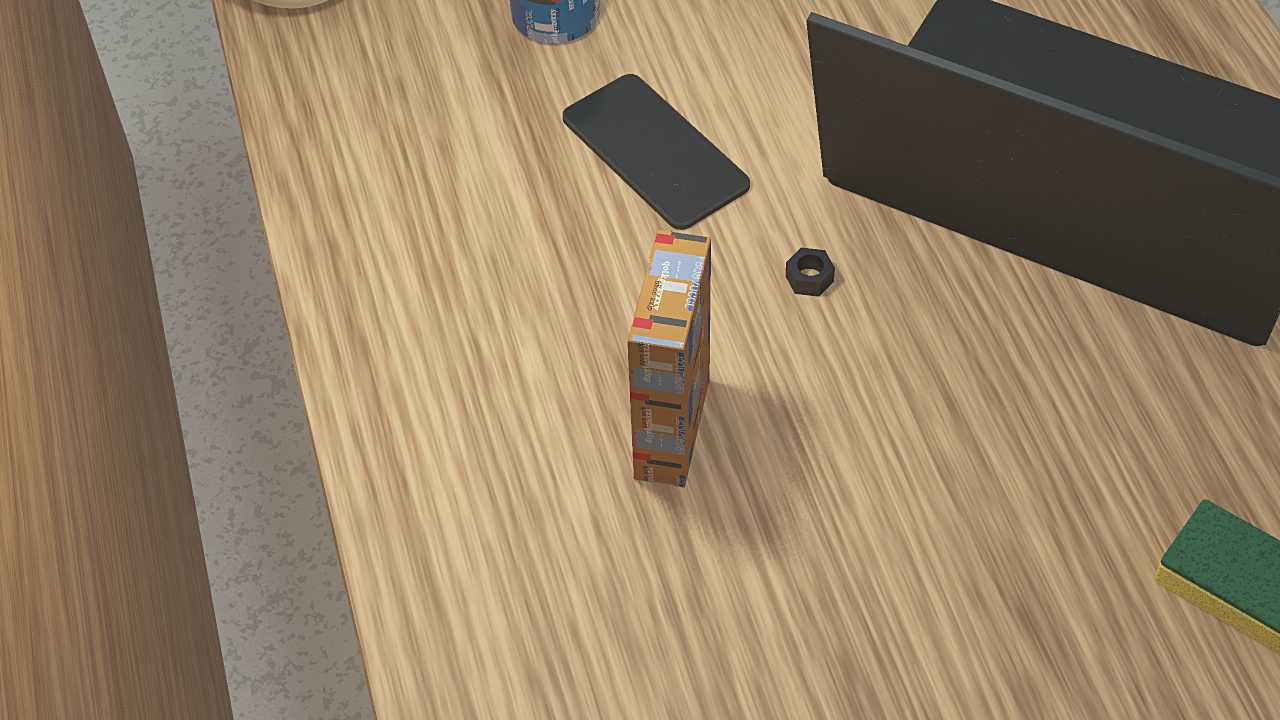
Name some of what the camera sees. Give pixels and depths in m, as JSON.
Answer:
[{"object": "box", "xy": [670, 357], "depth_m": 1.236}, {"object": "phone", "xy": [656, 151], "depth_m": 1.536}]

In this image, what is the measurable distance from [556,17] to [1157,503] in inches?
24.62

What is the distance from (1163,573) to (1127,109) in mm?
430

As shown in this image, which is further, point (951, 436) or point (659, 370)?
point (951, 436)

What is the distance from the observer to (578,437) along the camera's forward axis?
1385 mm

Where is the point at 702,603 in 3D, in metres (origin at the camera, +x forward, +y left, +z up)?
(1.302, -0.042, -0.164)

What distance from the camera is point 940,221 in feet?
4.877

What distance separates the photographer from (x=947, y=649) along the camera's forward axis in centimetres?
127.8

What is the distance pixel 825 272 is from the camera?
4.750 ft

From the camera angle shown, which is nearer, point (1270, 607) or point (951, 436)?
point (1270, 607)

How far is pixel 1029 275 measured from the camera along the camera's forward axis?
1.463 metres

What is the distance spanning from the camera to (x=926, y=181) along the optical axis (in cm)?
144.0

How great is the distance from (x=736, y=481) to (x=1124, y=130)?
356 millimetres

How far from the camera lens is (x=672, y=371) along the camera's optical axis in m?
1.247

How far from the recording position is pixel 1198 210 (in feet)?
4.228

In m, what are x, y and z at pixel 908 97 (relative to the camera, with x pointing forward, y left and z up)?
(1.343, -0.187, 0.182)

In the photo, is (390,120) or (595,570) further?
(390,120)

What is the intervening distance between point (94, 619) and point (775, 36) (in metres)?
0.743
